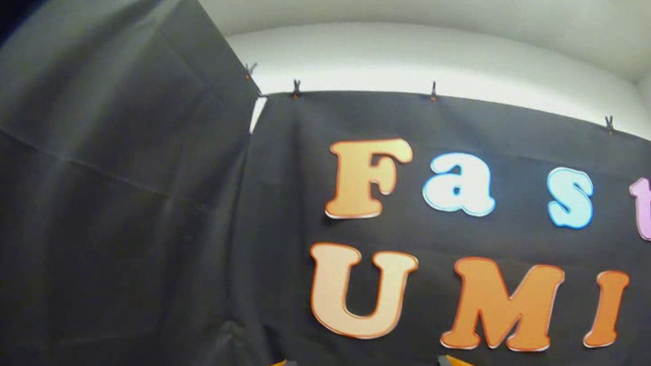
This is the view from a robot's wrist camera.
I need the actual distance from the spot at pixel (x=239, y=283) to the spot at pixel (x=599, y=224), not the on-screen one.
1210 millimeters.

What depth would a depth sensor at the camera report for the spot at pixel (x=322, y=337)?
725 millimeters.

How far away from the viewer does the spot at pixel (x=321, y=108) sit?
1193 millimeters.

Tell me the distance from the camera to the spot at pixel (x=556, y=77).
1558 millimeters.

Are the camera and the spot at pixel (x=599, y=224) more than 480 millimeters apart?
Yes.

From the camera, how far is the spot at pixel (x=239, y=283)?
804 millimeters.

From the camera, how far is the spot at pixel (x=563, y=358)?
472 millimeters.

